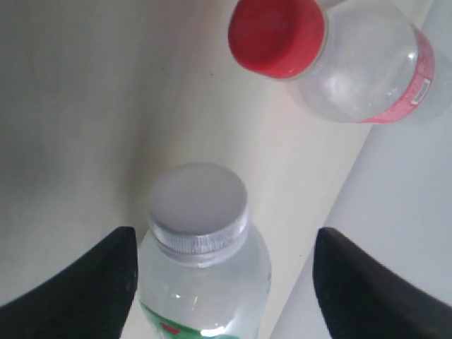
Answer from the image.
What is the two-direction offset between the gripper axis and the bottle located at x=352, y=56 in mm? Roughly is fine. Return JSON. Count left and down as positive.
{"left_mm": -53, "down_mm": -61}
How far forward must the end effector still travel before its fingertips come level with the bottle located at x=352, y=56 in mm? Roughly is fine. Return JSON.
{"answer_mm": 52}
